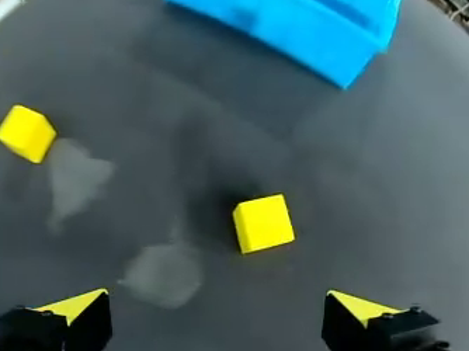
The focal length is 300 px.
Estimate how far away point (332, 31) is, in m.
0.21
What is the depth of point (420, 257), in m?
0.22
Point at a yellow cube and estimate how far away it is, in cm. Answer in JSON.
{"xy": [263, 223], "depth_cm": 18.0}
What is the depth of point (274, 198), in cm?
18.5
